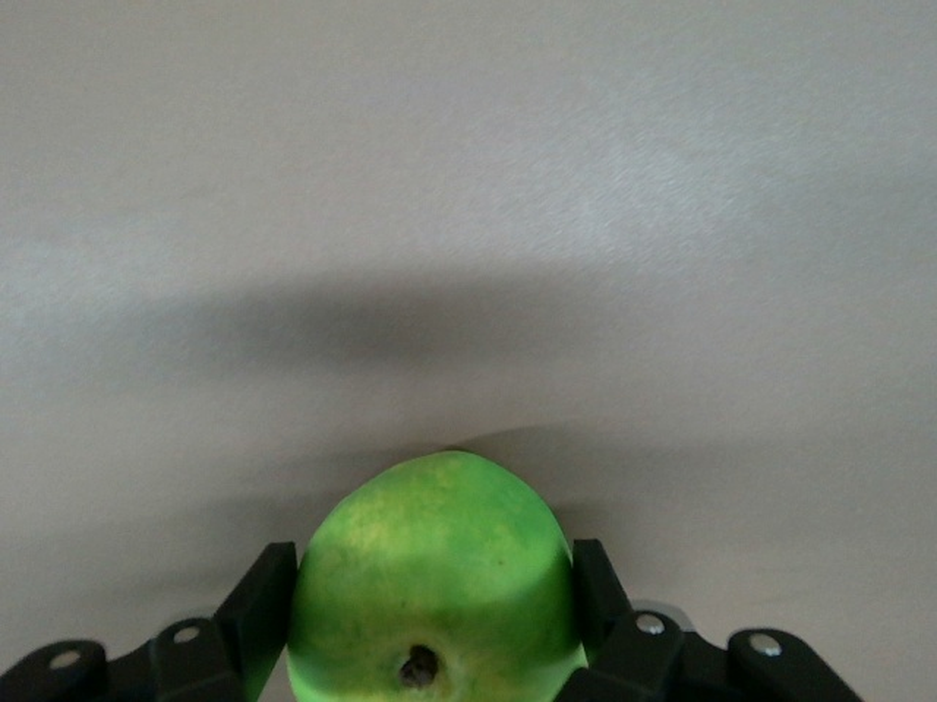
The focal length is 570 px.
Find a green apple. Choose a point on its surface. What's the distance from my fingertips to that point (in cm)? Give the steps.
Where the fingertips would meet: pixel (434, 559), depth ≈ 16.4 cm
Green apple: pixel (434, 595), depth ≈ 12.5 cm
Forward = object depth − fingertip depth = 12.5 − 16.4 = -3.9 cm
Right of the fingertips ≈ 0.2 cm
Down from the fingertips ≈ -0.6 cm
Distance = √(forward² + right² + down²) = √((-3.9)² + 0.2² + (-0.6)²) = 4.0 cm
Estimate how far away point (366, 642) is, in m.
0.125
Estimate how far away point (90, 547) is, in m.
0.196
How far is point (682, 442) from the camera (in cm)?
17.9
